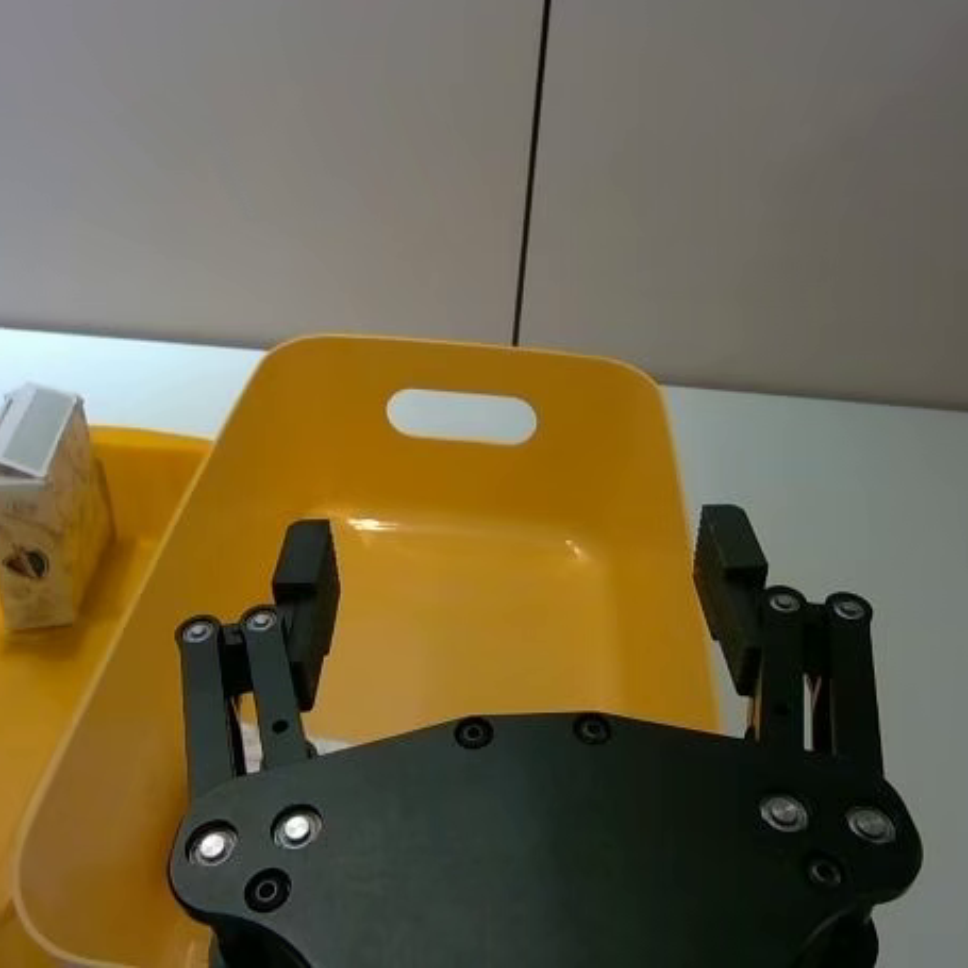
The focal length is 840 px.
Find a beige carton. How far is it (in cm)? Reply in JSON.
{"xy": [35, 473], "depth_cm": 35.1}
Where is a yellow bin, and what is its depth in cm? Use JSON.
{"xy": [515, 573], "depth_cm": 45.7}
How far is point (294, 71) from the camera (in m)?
0.472
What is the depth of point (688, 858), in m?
0.106
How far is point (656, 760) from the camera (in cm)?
11.9
